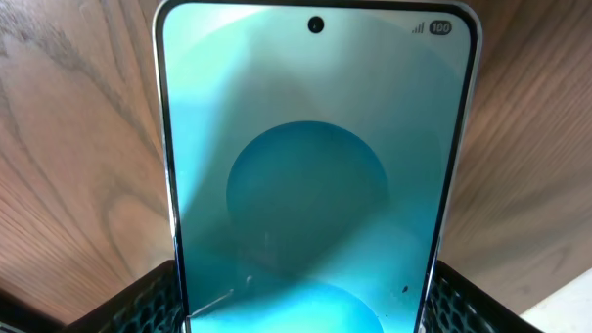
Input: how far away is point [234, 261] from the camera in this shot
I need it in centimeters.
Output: 8.6 centimeters
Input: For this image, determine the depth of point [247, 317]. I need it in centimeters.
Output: 9.2 centimeters
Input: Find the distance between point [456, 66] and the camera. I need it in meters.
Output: 0.069 meters
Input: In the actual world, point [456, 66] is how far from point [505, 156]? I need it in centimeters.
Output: 21.6 centimeters
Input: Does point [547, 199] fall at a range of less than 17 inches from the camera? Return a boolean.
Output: true
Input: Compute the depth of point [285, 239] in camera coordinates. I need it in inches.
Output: 3.3 inches
